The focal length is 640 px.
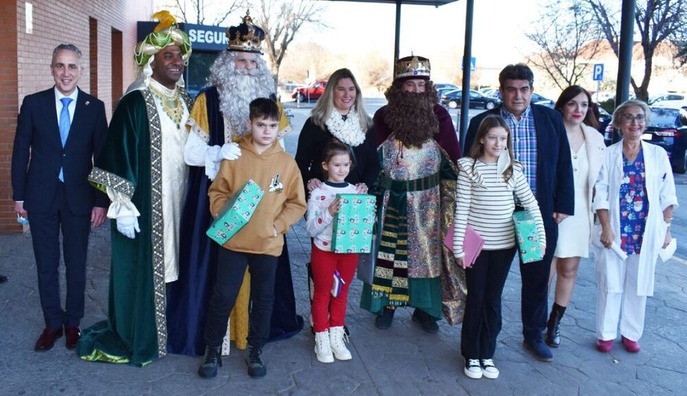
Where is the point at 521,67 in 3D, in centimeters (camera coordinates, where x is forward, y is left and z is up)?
(403, -112, 82)

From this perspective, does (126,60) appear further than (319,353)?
Yes

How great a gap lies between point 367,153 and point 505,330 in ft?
5.55

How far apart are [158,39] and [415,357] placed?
2532 millimetres

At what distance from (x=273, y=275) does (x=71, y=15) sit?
698 cm

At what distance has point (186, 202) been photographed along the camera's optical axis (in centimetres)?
390

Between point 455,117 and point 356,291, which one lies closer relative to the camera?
point 356,291

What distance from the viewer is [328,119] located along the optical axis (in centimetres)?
419

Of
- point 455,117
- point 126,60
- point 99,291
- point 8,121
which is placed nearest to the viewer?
point 99,291

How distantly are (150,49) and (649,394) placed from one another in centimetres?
355

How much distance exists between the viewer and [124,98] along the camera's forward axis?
3738 millimetres

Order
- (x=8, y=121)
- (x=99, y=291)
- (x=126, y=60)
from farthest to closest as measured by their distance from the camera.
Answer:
(x=126, y=60)
(x=8, y=121)
(x=99, y=291)

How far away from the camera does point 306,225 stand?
13.3 feet

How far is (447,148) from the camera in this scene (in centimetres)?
445

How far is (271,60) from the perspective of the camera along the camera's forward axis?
103ft

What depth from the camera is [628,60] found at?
15.5 ft

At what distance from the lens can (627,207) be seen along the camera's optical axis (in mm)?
4266

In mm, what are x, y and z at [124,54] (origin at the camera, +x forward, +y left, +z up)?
(14641, 5011, 3281)

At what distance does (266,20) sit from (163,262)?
2832 centimetres

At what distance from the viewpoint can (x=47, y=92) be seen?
391cm

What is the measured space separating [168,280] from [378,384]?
1405 mm

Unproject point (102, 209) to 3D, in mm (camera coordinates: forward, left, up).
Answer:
(3893, 1466, -69)

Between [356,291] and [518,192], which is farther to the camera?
[356,291]
